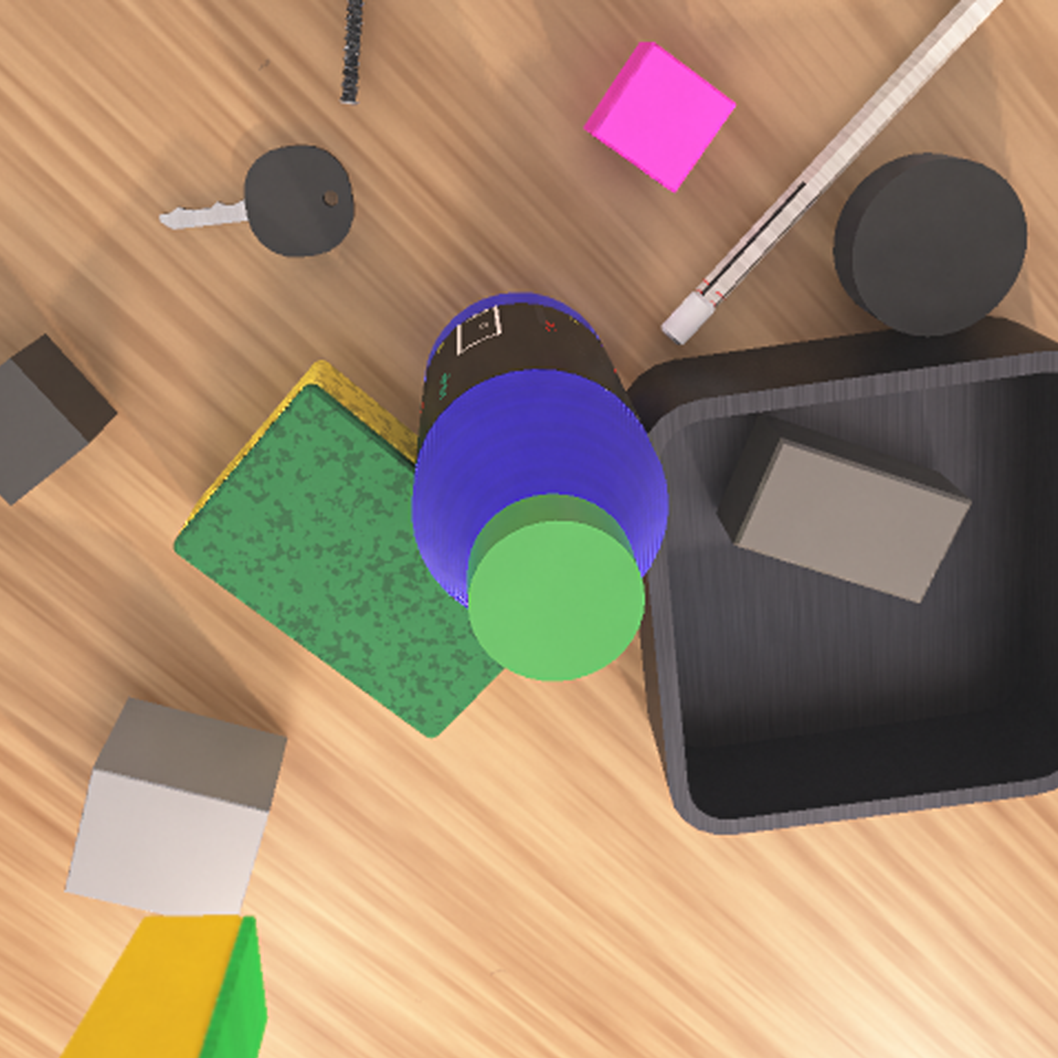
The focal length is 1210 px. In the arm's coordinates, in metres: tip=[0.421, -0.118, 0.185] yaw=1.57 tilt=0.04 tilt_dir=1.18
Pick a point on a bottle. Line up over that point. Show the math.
Bottle: at (535, 487)
Going straight down, the gripper lands at: (598, 534)
Error right in the picture ≈ -0.009 m
Error up in the picture ≈ 0.002 m
Picture right, in the arm's axes = (cos(yaw), sin(yaw)) = (cos(1.57), sin(1.57)) = (0.001, 1.000)
Picture up, in the arm's axes = (-sin(yaw), cos(yaw)) = (-1.000, 0.001)
Move = error right × picture right + error up × picture up = -0.009 × (0.001, 1.000) + 0.002 × (-1.000, 0.001) = (-0.002, -0.009) m
Target = tip + move = (0.421, -0.118) + (-0.002, -0.009) = (0.419, -0.127) m
Length of the move = √((-0.002)² + (-0.009)²) = 0.009 m
Lined up already (within 0.02 m)? 0.009 < 0.02, so yes
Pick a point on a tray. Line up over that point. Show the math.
Tray: at (855, 661)
Going straight down, the gripper lands at: (598, 534)
Error right in the picture ≈ 0.093 m
Error up in the picture ≈ -0.102 m
Picture right, in the arm's axes = (cos(yaw), sin(yaw)) = (cos(1.57), sin(1.57)) = (0.001, 1.000)
Picture up, in the arm's axes = (-sin(yaw), cos(yaw)) = (-1.000, 0.001)
Move = error right × picture right + error up × picture up = 0.093 × (0.001, 1.000) + (-0.102) × (-1.000, 0.001) = (0.102, 0.093) m
Target = tip + move = (0.421, -0.118) + (0.102, 0.093) = (0.523, -0.025) m
Length of the move = √(0.102² + 0.093²) = 0.138 m
Lined up already (within 0.02 m)? 0.138 ≥ 0.02, so no
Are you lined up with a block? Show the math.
Block: at (659, 115)
Going straight down, the gripper lands at: (598, 534)
Error right in the picture ≈ 0.027 m
Error up in the picture ≈ 0.059 m
Picture right, in the arm's axes = (cos(yaw), sin(yaw)) = (cos(1.57), sin(1.57)) = (0.001, 1.000)
Picture up, in the arm's axes = (-sin(yaw), cos(yaw)) = (-1.000, 0.001)
Move = error right × picture right + error up × picture up = 0.027 × (0.001, 1.000) + 0.059 × (-1.000, 0.001) = (-0.059, 0.027) m
Target = tip + move = (0.421, -0.118) + (-0.059, 0.027) = (0.362, -0.091) m
Length of the move = √((-0.059)² + 0.027²) = 0.065 m
Lined up (within 0.02 m)? 0.065 ≥ 0.02, so no
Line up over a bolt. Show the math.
Bolt: at (352, 51)
Going straight down, the gripper lands at: (598, 534)
Error right in the picture ≈ -0.046 m
Error up in the picture ≈ 0.075 m
Picture right, in the arm's axes = (cos(yaw), sin(yaw)) = (cos(1.57), sin(1.57)) = (0.001, 1.000)
Picture up, in the arm's axes = (-sin(yaw), cos(yaw)) = (-1.000, 0.001)
Move = error right × picture right + error up × picture up = -0.046 × (0.001, 1.000) + 0.075 × (-1.000, 0.001) = (-0.075, -0.046) m
Target = tip + move = (0.421, -0.118) + (-0.075, -0.046) = (0.346, -0.164) m
Length of the move = √((-0.075)² + (-0.046)²) = 0.088 m
Lined up already (within 0.02 m)? 0.088 ≥ 0.02, so no
